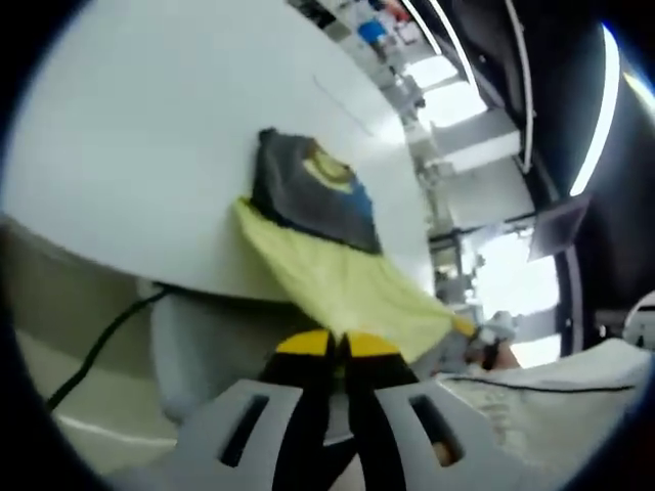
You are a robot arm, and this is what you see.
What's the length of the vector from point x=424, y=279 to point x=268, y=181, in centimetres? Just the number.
69.6
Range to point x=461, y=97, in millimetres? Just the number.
4197
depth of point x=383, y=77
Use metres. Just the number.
1.996
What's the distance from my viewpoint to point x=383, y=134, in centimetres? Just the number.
83.4
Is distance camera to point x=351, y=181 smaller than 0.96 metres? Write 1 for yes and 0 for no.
1
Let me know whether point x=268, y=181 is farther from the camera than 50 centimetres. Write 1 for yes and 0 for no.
0
